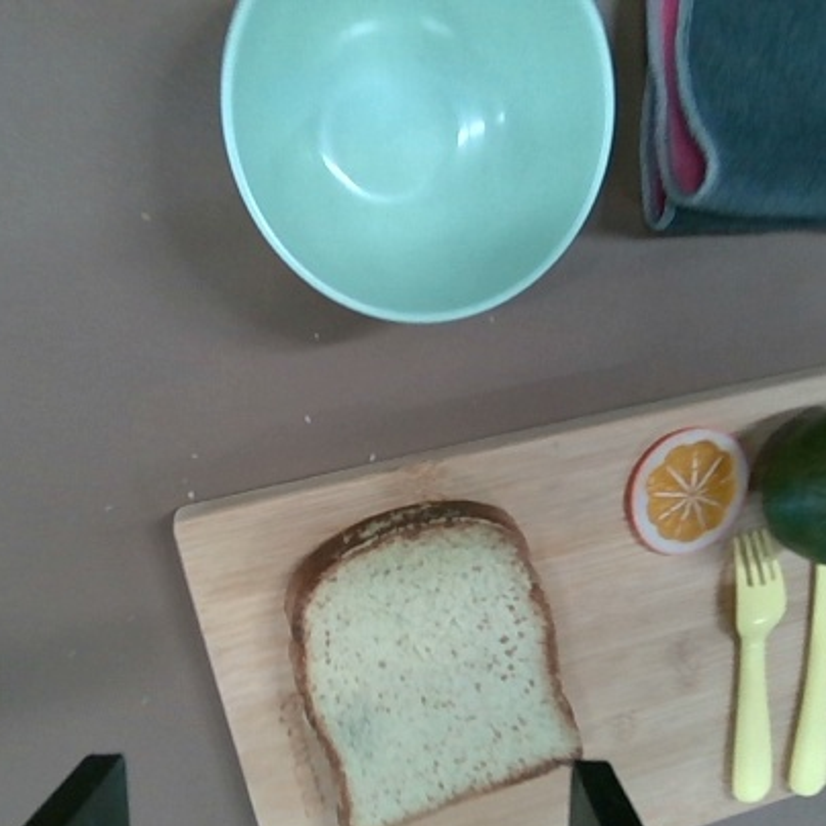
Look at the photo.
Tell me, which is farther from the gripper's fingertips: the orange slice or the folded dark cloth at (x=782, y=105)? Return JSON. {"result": "folded dark cloth"}
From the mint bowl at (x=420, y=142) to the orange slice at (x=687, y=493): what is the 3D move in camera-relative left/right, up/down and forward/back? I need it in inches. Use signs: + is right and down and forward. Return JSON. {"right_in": 4.6, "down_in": 4.9, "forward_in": 2.7}
